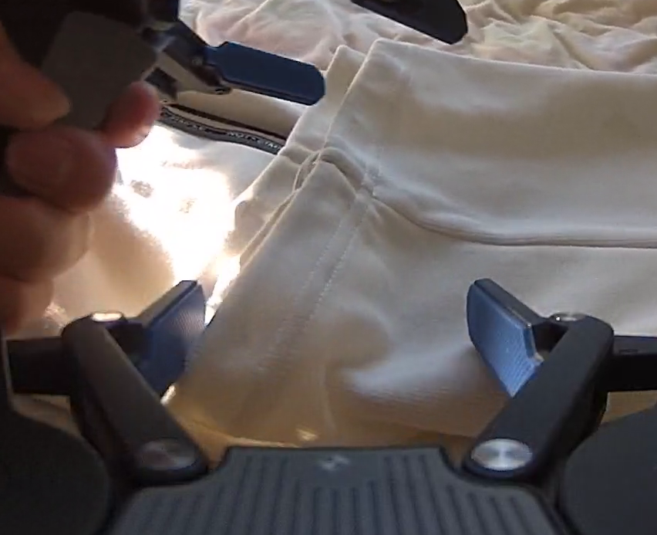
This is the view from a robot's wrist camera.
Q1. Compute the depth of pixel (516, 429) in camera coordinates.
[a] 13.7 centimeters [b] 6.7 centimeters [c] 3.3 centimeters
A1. b

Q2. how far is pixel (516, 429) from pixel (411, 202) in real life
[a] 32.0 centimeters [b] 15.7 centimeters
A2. b

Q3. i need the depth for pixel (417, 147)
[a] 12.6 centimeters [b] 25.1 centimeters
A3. b

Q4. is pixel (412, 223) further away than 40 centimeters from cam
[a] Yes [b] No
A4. b

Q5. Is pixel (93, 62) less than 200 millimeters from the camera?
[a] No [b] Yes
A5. b

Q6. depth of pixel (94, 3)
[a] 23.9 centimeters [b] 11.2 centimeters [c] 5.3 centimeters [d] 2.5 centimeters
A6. b

